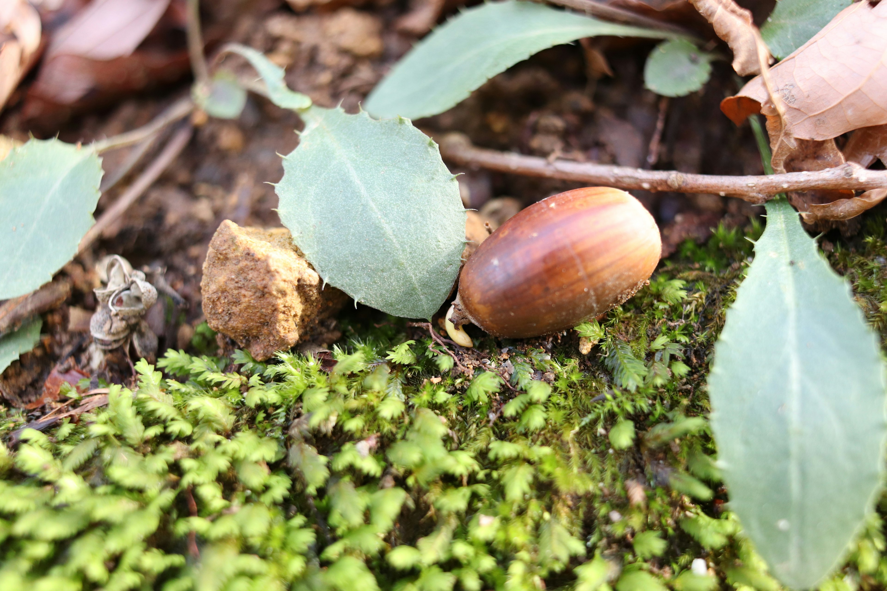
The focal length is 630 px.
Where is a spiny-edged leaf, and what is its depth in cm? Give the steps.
Position in the image: (374, 210)
Edges: (307, 111), (440, 306)
Span in pixels = √((440 − 307)² + (306 − 111)²) = 236 px
Actual span ≈ 2.3 cm
Depth = focal length × actual span / span in pixels = 630 × 2.3 / 236 = 6.1 cm
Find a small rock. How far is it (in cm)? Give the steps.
Position in the image: (262, 289)
Edges: (209, 243), (310, 331)
Span in pixels = √((310 − 209)² + (331 − 243)²) = 134 px
Actual span ≈ 1.3 cm
Depth = focal length × actual span / span in pixels = 630 × 1.3 / 134 = 6.1 cm
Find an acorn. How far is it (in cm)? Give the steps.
Position in the image: (557, 265)
Edges: (445, 320), (653, 219)
Span in pixels = √((653 − 445)² + (320 − 219)²) = 231 px
Actual span ≈ 2.0 cm
Depth = focal length × actual span / span in pixels = 630 × 2.0 / 231 = 5.5 cm
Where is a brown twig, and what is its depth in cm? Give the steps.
Position in the image: (138, 186)
Edges: (77, 251), (192, 128)
Span in pixels = √((192 − 77)² + (251 − 128)²) = 168 px
Actual span ≈ 2.2 cm
Depth = focal length × actual span / span in pixels = 630 × 2.2 / 168 = 8.2 cm
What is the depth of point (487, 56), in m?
0.07
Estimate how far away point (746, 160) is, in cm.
7.4
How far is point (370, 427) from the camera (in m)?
0.05
